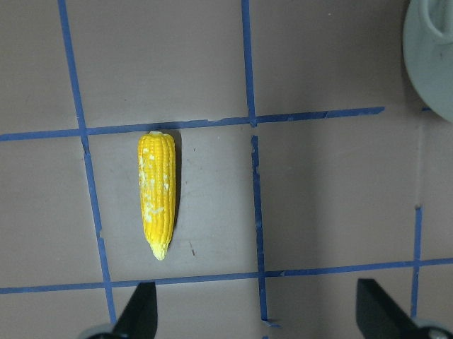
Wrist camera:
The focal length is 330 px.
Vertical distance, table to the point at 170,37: 0.0 cm.
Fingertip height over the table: 31.6 cm.
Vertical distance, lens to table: 46.0 cm.
